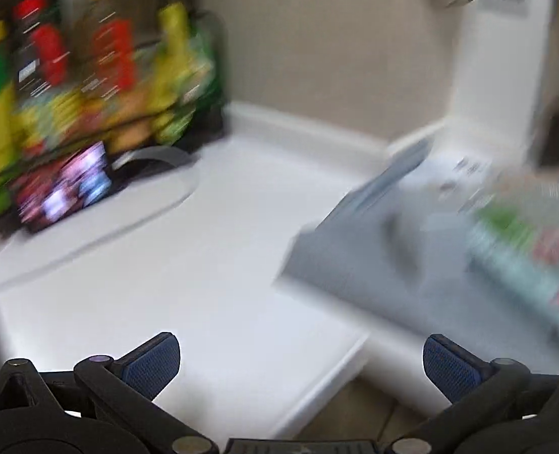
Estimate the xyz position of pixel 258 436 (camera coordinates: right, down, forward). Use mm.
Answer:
(-16, 136, 218)

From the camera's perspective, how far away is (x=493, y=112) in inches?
20.93

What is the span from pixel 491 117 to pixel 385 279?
1.418 ft

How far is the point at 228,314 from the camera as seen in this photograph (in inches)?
12.20

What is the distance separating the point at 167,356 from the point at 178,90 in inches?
19.25

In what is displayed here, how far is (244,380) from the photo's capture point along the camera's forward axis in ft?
0.837

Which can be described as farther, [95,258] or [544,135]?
[544,135]

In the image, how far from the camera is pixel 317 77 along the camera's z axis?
0.487 metres

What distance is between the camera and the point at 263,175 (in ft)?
1.715

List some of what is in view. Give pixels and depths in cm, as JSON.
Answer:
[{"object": "lit phone", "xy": [63, 192], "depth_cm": 43.6}, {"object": "grey mat", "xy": [366, 263], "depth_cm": 30.1}, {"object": "white counter", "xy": [194, 273], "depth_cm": 35.4}]

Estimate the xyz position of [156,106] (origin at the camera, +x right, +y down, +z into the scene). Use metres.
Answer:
(-0.187, -0.182, 0.525)

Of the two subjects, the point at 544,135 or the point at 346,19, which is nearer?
the point at 346,19

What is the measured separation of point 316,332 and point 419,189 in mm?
256

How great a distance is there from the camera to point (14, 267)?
0.364 m

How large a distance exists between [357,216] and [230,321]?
18.2 cm

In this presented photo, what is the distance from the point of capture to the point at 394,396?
1.049ft

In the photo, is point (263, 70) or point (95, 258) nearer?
point (95, 258)

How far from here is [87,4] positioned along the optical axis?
1.350 ft
